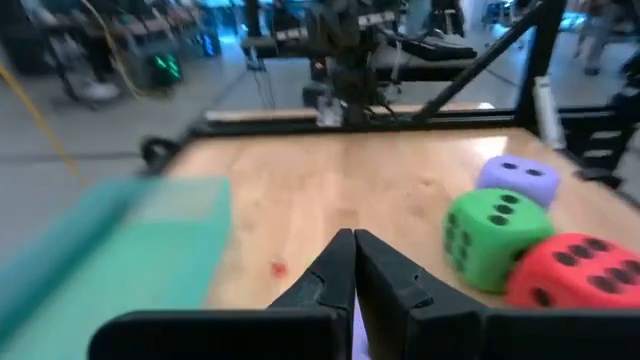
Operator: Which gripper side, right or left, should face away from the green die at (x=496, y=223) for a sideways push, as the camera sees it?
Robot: left
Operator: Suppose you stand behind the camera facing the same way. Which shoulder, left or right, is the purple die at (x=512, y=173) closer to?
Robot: right
